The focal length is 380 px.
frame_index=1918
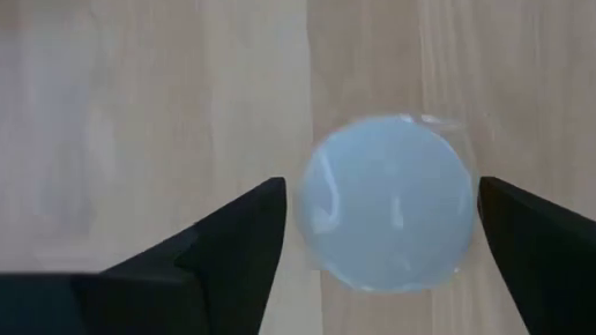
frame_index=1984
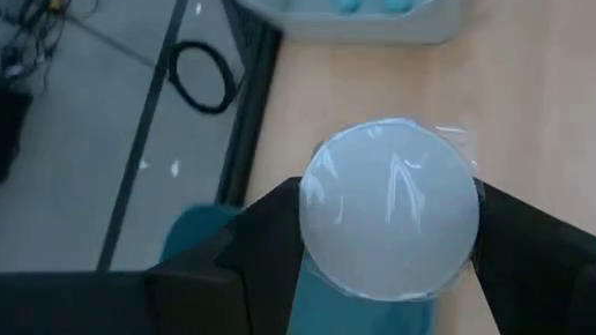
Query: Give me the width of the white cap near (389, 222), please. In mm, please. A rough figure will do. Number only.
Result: 43
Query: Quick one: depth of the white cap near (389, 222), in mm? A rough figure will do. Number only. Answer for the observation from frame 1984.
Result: 90
